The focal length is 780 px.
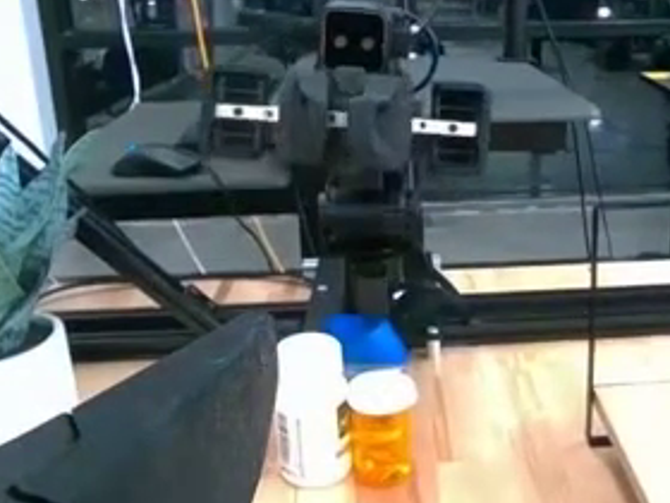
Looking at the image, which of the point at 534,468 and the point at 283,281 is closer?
the point at 534,468

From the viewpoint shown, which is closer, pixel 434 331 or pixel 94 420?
pixel 94 420

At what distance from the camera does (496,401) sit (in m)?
0.614

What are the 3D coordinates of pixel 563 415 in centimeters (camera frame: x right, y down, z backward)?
(17.7, 12.7, -58.7)

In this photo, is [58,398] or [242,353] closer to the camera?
[242,353]

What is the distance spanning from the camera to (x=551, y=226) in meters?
3.309

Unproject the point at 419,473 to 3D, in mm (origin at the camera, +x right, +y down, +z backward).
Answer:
(61, 152, -541)

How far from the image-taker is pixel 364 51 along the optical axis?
522 millimetres

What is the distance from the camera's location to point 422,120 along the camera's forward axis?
0.528m

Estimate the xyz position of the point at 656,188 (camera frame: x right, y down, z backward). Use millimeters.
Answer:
(1511, -295, -3455)

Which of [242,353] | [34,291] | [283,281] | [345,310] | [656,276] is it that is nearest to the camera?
[242,353]

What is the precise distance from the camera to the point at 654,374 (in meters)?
0.629

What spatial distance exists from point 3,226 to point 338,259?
260mm

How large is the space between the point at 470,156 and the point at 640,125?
3249mm

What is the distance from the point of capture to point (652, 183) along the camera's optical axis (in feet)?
11.337

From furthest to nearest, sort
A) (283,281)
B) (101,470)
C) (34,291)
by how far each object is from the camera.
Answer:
(283,281)
(34,291)
(101,470)

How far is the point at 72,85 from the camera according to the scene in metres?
3.813

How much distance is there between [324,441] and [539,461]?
0.151 m

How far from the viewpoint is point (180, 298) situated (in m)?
0.720

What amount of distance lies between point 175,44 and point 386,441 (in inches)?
136.05

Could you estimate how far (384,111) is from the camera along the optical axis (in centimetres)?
47.7

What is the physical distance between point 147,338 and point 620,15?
3.236 m

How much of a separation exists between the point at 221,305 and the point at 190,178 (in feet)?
1.139
